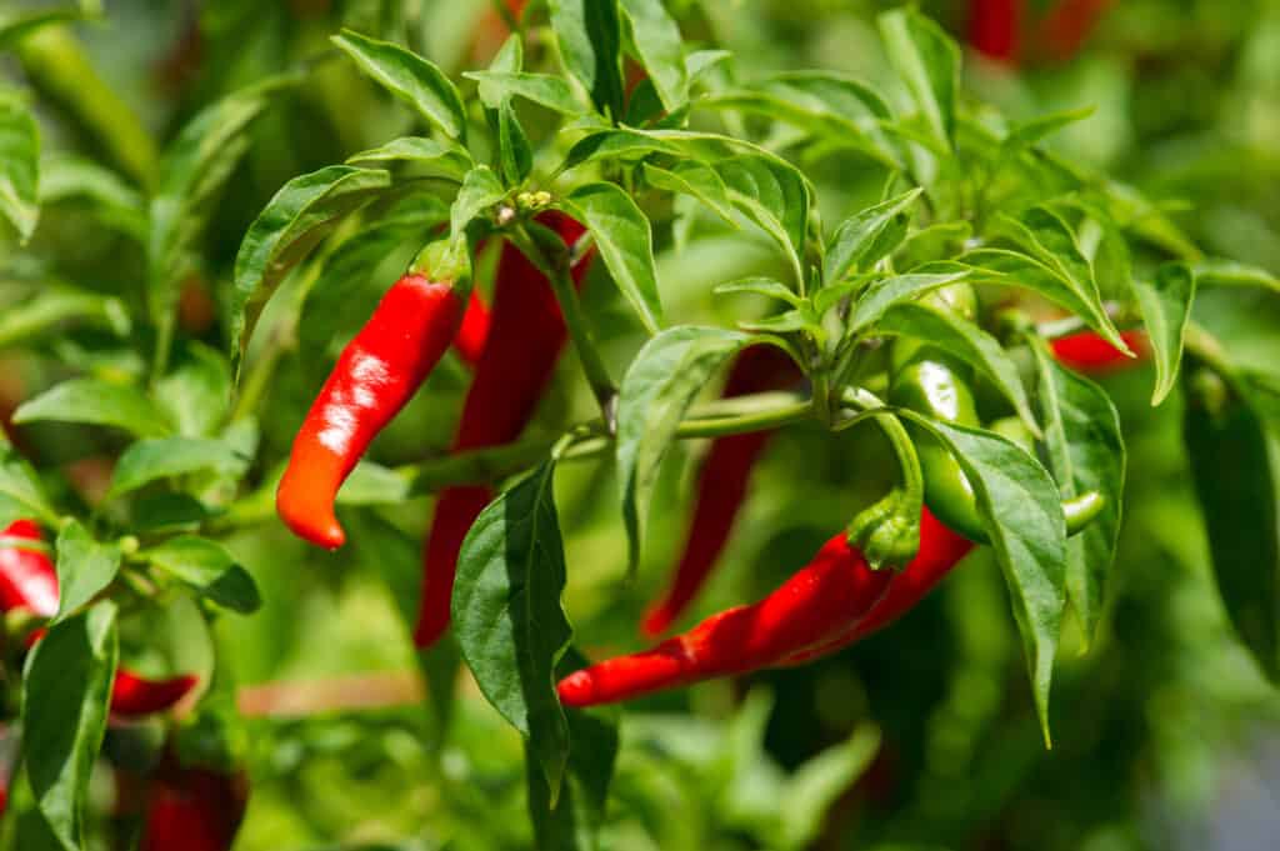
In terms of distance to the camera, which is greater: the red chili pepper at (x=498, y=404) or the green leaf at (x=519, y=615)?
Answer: The red chili pepper lies farther out.
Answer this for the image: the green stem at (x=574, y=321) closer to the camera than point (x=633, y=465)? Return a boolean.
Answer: false
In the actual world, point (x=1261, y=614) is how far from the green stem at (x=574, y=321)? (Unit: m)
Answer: ~0.195 metres
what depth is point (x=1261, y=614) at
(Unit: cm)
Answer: 62.5 centimetres, roughly.
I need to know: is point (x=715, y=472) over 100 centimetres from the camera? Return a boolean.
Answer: false
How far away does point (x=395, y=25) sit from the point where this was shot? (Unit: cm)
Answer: That's 69.5 centimetres.
